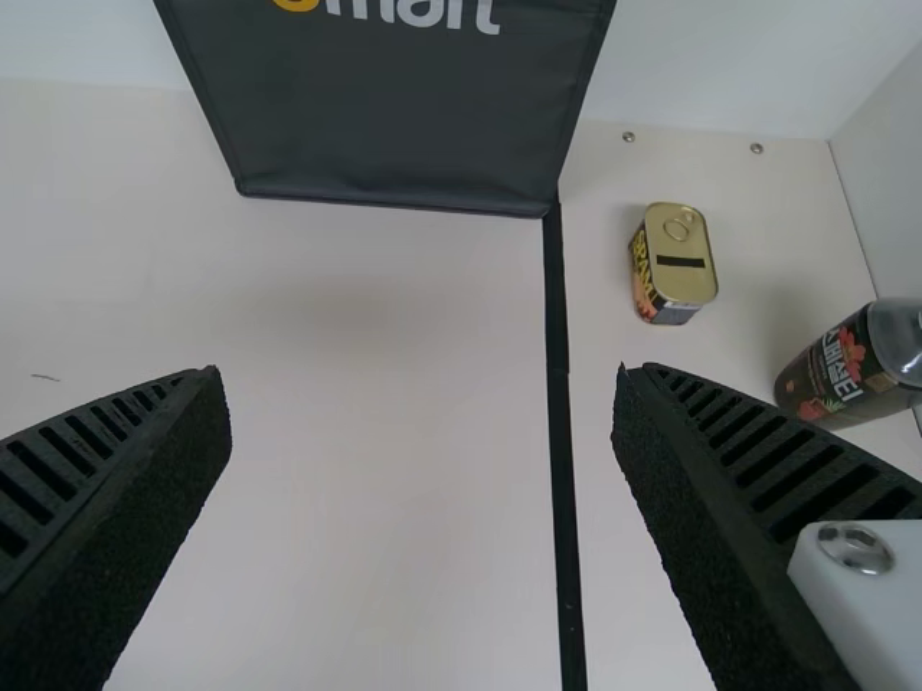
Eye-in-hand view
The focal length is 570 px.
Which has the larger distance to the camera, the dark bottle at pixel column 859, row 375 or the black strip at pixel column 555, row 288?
black strip
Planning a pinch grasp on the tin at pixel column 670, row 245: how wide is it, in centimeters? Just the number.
6.5
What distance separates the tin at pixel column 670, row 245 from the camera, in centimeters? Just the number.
48.3
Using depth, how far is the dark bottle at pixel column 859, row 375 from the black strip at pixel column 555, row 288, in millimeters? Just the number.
237
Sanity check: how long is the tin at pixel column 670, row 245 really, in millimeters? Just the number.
109
